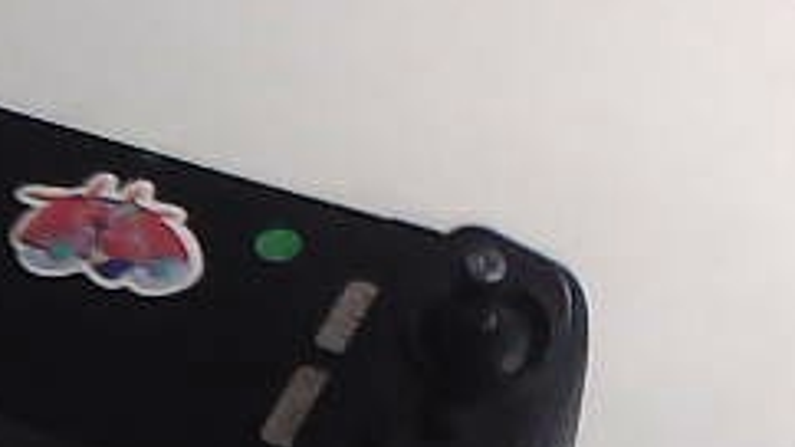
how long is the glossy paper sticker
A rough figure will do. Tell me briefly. 4 cm, roughly.
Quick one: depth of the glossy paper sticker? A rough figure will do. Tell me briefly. Approximately 33 cm.
